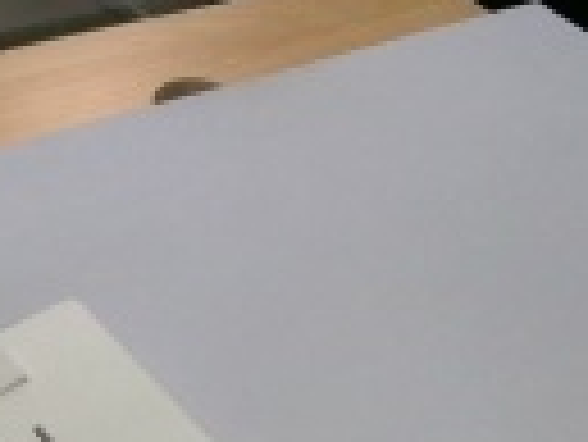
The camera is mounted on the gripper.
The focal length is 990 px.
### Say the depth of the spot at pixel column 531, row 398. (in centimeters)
Around 38 centimeters

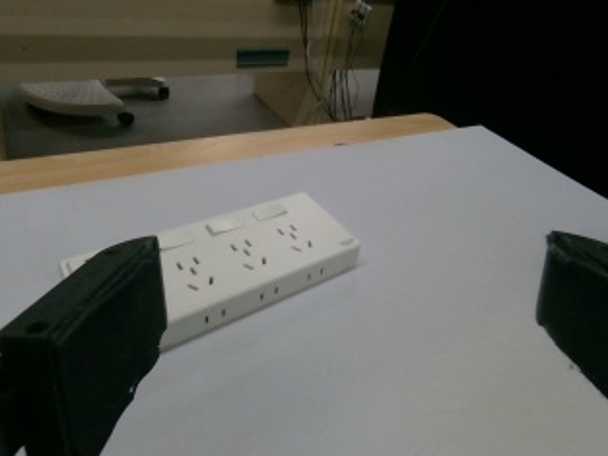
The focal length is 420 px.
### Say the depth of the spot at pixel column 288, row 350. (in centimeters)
Around 29 centimeters

